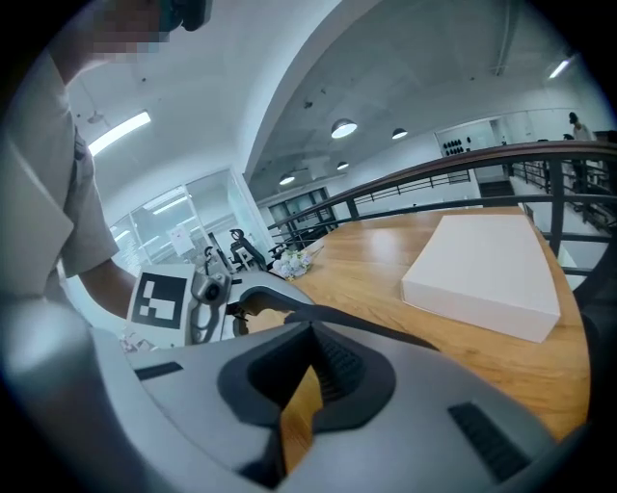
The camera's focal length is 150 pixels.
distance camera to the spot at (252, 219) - 2.61m
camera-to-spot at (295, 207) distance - 5.72m
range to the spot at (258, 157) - 2.06m
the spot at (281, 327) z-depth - 0.09m
